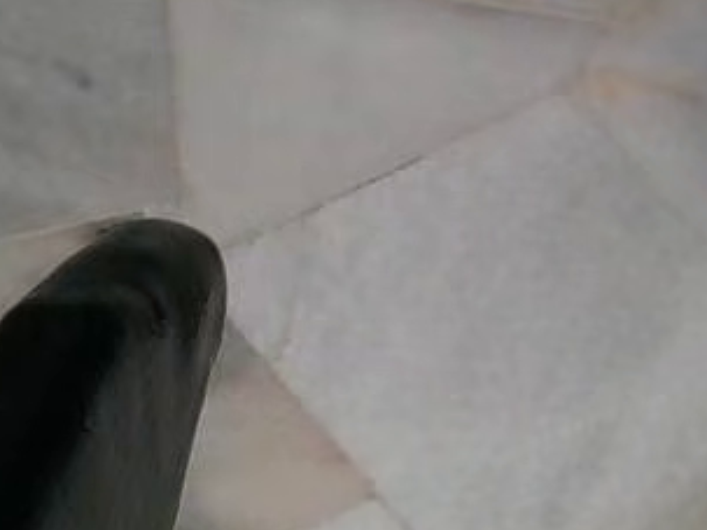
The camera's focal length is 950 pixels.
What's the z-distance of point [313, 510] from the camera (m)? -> Point [313, 510] sits about 0.766 m away.
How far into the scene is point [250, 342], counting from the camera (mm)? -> Somewhere near 754 mm.
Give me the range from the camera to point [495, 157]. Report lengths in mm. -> I'd estimate 655 mm.
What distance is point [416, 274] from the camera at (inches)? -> I'd estimate 27.3 in.
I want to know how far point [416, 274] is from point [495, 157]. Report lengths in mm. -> Roughly 105 mm in a straight line.
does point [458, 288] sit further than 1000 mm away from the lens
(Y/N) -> N
